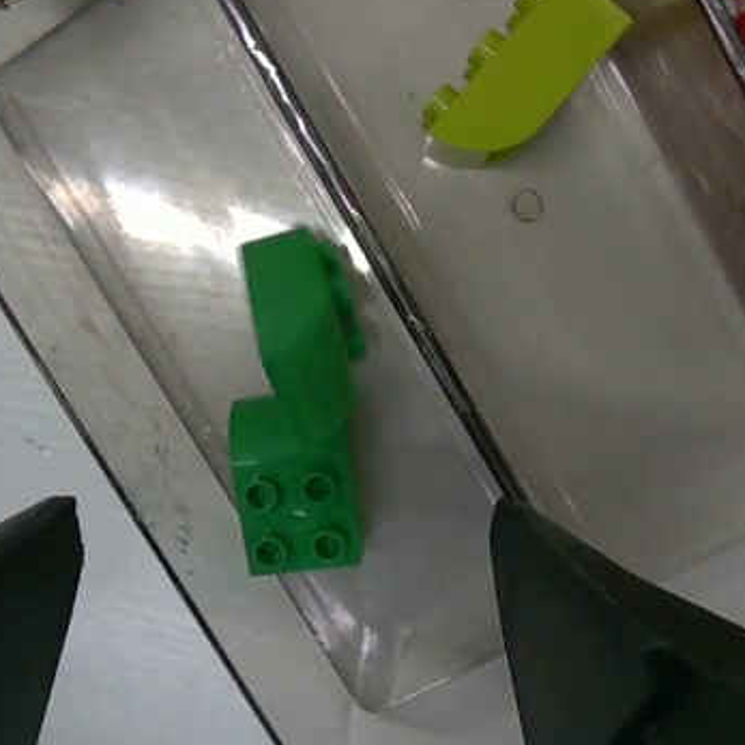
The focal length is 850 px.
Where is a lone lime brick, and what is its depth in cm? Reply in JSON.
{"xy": [522, 61], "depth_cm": 18.9}
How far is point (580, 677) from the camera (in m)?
0.100
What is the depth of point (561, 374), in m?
0.233
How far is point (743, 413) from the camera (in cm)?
23.0
